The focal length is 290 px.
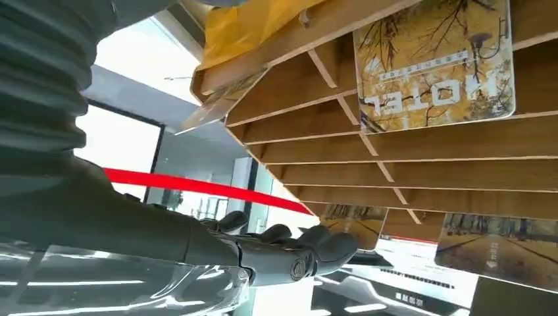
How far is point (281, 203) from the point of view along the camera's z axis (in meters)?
1.338

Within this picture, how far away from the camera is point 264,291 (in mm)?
3391
